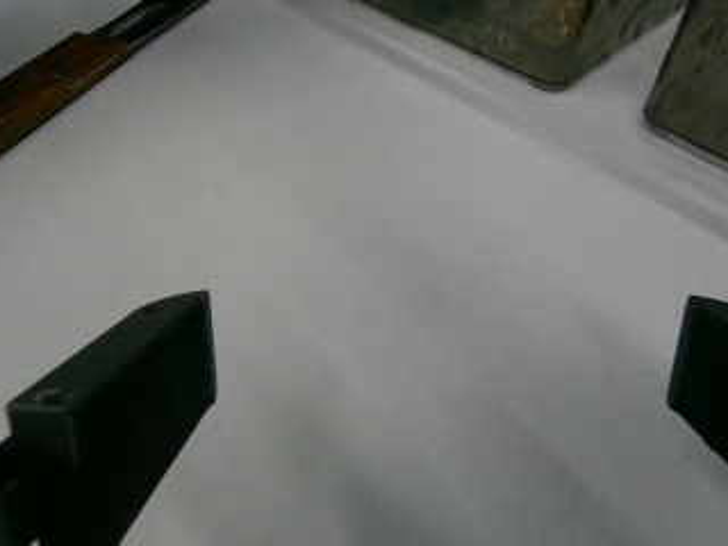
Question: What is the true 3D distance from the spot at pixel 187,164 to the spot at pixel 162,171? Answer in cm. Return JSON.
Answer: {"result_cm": 1.0}

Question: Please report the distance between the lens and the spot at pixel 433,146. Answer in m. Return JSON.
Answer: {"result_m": 0.190}

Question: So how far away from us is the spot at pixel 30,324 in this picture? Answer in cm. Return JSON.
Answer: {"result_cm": 16.0}

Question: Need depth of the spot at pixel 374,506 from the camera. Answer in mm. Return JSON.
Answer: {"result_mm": 114}

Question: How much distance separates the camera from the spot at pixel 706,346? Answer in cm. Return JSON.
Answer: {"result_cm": 7.8}

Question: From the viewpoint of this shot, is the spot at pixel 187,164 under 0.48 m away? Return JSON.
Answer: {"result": true}

